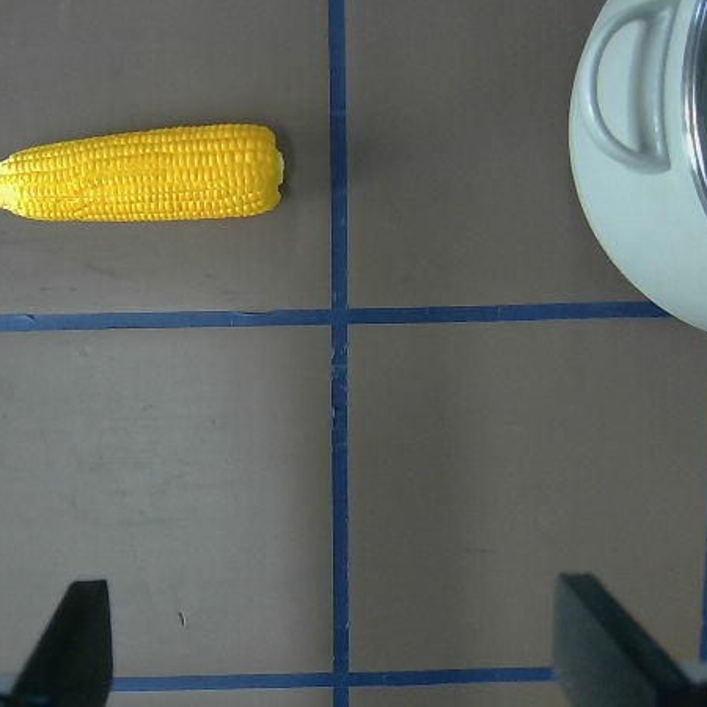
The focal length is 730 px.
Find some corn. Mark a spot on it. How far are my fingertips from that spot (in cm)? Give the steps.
Where the fingertips would meet: pixel (326, 593), depth ≈ 16.0 cm
Corn: pixel (190, 172), depth ≈ 39.3 cm
Forward = object depth - fingertip depth = 39.3 - 16.0 = 23.3 cm
Right of the fingertips ≈ -5.6 cm
Down from the fingertips ≈ -14.3 cm
Straight-line distance = √(forward² + right² + down²) = √(23.3² + (-5.6)² + (-14.3)²) = 27.9 cm
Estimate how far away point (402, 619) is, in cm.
46.9
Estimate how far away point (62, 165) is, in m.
0.397
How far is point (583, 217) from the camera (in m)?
0.439
